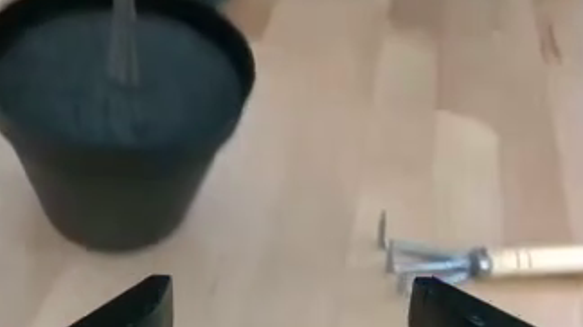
To grab the wooden tool handle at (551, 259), should the operator jog the gripper to the right or left, as seen in the camera image?
1. right
2. left
Answer: 1. right
For a narrow frame that holds only half the photo, right or left, which half should go in so the wooden tool handle is excluded?
1. right
2. left
Answer: 2. left
